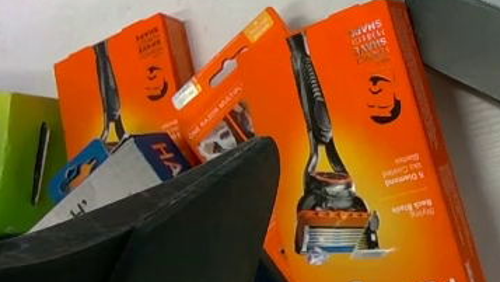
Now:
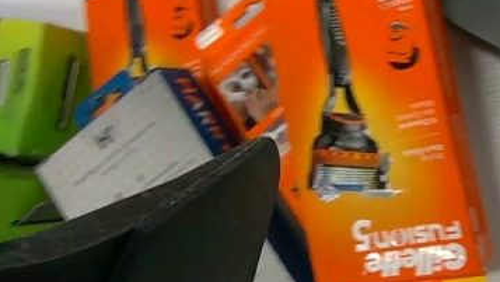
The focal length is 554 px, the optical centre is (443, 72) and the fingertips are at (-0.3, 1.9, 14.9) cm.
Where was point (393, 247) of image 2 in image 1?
out of view
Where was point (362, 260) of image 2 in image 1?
out of view
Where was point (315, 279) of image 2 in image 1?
out of view
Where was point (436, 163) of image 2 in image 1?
[426, 219]
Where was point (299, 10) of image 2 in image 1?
[275, 65]
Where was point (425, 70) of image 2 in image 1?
[408, 123]
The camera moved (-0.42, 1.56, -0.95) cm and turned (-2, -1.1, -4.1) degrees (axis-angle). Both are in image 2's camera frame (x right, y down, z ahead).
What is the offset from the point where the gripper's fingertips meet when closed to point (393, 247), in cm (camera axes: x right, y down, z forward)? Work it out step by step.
In image 1: out of view, so can't triangulate
Estimated depth ≈ 29.8 cm
Right of the camera = (x - centre x) × depth / focal length = (393 - 443) × 29.8 / 554 = -2.7 cm
Down from the camera = (y - centre y) × depth / focal length = (247 - 72) × 29.8 / 554 = 9.4 cm
From the fingertips = (right, down, depth) - fingertips = (-2.7, 9.4, 29.8) - (-0.3, 1.9, 14.9) = (-2.4, 7.5, 14.9) cm
Between the fingers? no
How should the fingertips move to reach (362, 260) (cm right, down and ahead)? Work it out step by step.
In image 1: out of view, so can't triangulate
Estimated depth ≈ 30.3 cm
Right of the camera = (x - centre x) × depth / focal length = (362 - 443) × 30.3 / 554 = -4.4 cm
Down from the camera = (y - centre y) × depth / focal length = (260 - 72) × 30.3 / 554 = 10.3 cm
From the fingertips = (right, down, depth) - fingertips = (-4.4, 10.3, 30.3) - (-0.3, 1.9, 14.9) = (-4.1, 8.4, 15.4) cm
Between the fingers? no
